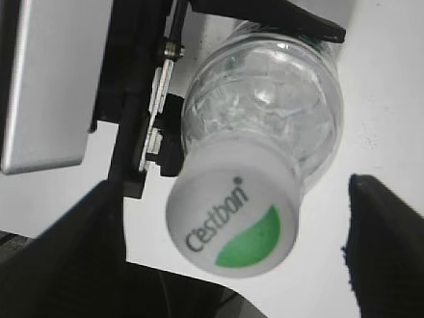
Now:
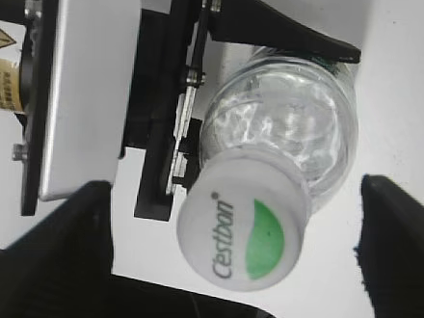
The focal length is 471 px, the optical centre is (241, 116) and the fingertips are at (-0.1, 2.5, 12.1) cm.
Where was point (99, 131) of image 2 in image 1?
[68, 103]
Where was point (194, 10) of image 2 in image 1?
out of view
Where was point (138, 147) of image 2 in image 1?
[110, 121]
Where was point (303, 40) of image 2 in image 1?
[287, 17]
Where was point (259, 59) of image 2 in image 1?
[244, 35]
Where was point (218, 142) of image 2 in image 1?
[204, 121]
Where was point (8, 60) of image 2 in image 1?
out of view
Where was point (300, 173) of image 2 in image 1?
[291, 156]
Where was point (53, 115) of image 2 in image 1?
[17, 81]
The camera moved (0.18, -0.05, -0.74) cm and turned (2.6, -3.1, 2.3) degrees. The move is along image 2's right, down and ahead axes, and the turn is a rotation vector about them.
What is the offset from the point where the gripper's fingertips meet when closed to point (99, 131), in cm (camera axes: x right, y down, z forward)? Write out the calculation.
In image 1: (68, 103)
Lens distortion: small
Without the rotation = (68, 103) rotated by (-2.6, 3.1, -2.3) degrees = (96, 131)
Parallax in x = 96 - 99 = -3 px, too small to triangulate
Estimated depth: about 14.1 cm
Right of the camera = (x - centre x) * depth / focal length = (99 - 241) * 14.1 / 471 = -4.3 cm
Down from the camera = (y - centre y) * depth / focal length = (131 - 116) * 14.1 / 471 = 0.4 cm
From the fingertips = (right, down, depth) - fingertips = (-4.3, 0.4, 14.1) - (-0.1, 2.5, 12.1) = (-4.2, -2.1, 2.0) cm
If I closed now, would that point be between the fingertips? no
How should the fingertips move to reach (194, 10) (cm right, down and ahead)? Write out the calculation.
In image 1: out of view, so can't triangulate
Estimated depth: about 20.3 cm
Right of the camera = (x - centre x) * depth / focal length = (194 - 241) * 20.3 / 471 = -2.0 cm
Down from the camera = (y - centre y) * depth / focal length = (10 - 116) * 20.3 / 471 = -4.6 cm
From the fingertips = (right, down, depth) - fingertips = (-2.0, -4.6, 20.3) - (-0.1, 2.5, 12.1) = (-1.9, -7.1, 8.2) cm
If I closed now, would that point be between the fingertips? no
